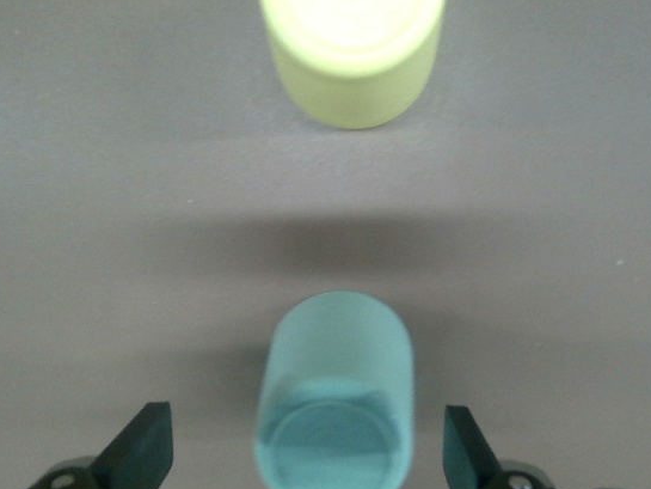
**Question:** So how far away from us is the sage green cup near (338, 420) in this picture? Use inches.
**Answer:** about 6.2in

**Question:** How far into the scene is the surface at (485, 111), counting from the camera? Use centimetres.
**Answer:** about 21.3cm

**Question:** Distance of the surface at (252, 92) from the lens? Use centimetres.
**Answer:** about 21.9cm

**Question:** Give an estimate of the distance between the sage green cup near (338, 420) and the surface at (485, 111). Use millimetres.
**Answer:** about 151mm

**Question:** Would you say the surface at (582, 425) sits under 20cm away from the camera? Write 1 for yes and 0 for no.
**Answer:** 0

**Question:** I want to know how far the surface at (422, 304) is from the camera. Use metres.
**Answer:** about 0.231m

